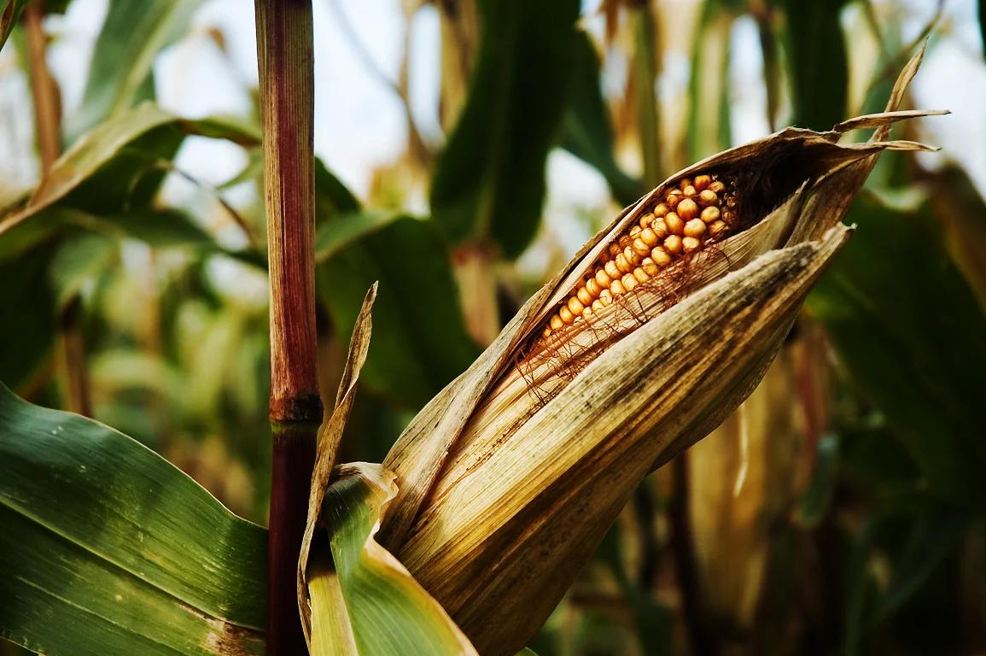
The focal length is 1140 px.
Query: depth from camera for the corn cob @ (653, 246)
(Unit: mm) Answer in JSON.
Result: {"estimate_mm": 419}
Query: Length of the straight line joining the spot at (749, 157) and the corn cob @ (653, 246)? (Unit: mm) Answer in JSON.
Result: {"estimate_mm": 46}
Query: Give me the depth of the spot at (749, 157). (Unit: mm) Answer in JSON.
Result: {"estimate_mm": 412}
Query: Range to the spot at (205, 561)? (Unit: mm) Answer in JSON.
Result: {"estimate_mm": 444}
Query: Distance of the spot at (400, 512) from the lens? (Unit: mm) Answer in JSON.
Result: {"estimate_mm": 425}
